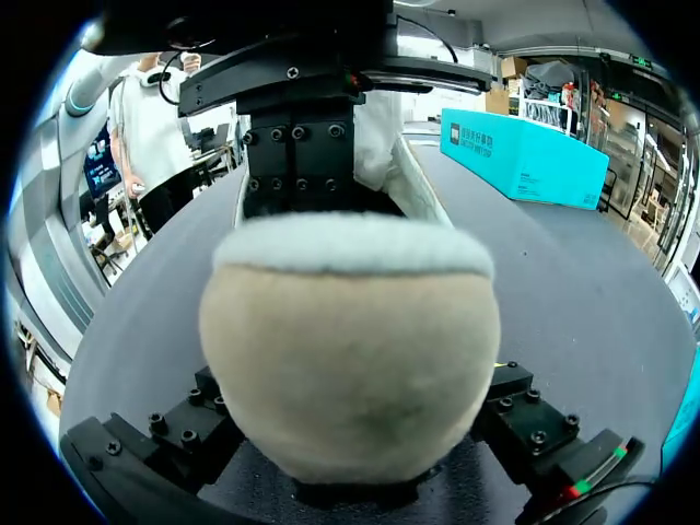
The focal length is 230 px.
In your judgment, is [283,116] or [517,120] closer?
[283,116]

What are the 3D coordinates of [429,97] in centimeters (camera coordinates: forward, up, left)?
(291.8, 284.1, -105.9)

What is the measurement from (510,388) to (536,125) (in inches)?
14.78

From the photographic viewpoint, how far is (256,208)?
0.092m

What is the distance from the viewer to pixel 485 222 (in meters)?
0.256

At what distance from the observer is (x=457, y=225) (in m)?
0.250

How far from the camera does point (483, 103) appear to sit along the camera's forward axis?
71.07 inches

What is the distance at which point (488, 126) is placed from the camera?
322 mm

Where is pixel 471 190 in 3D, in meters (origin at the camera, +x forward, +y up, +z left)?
(0.341, 0.132, -0.179)

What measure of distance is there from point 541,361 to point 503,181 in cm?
32.3

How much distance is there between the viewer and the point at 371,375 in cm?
4.2

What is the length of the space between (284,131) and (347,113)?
0.025 metres

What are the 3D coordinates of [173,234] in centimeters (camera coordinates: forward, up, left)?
(29.6, 6.1, 33.7)

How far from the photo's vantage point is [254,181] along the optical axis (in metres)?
0.084

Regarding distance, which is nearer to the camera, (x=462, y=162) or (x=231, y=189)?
(x=231, y=189)

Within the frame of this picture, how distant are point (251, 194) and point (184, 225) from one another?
1.186ft

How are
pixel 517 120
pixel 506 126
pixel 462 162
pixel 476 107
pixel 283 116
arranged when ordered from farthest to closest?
pixel 476 107
pixel 462 162
pixel 506 126
pixel 517 120
pixel 283 116

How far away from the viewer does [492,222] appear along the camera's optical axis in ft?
0.841

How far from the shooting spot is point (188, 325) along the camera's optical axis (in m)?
0.152

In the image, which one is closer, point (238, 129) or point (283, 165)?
point (283, 165)

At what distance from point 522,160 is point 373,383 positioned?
1.271 feet

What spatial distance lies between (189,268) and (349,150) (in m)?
0.250

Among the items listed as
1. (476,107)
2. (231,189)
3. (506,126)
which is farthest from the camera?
(476,107)
